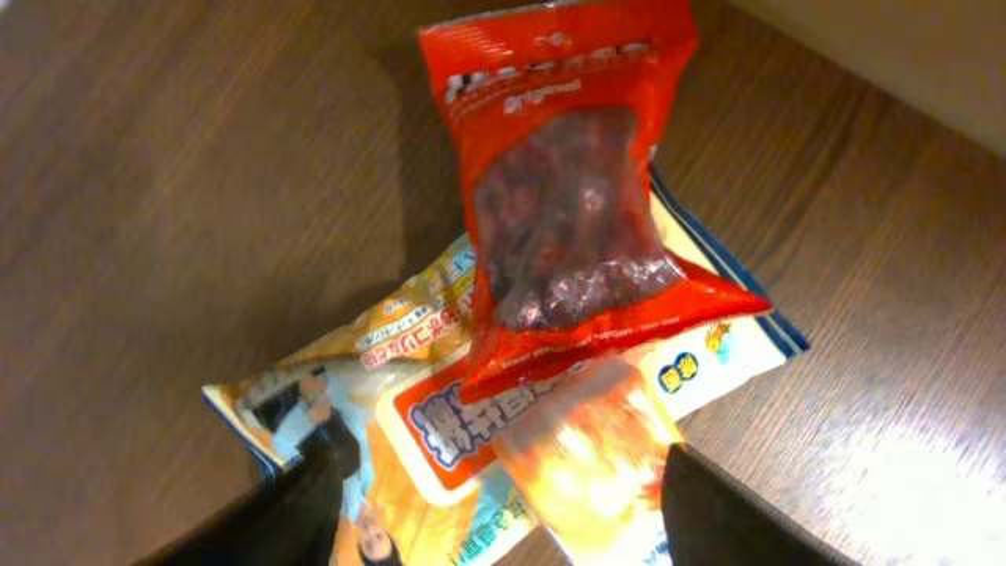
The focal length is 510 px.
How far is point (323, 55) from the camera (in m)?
0.272
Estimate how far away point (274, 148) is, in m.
0.265
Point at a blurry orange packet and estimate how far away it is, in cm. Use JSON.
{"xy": [585, 456], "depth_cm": 15.8}
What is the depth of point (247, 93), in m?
0.271
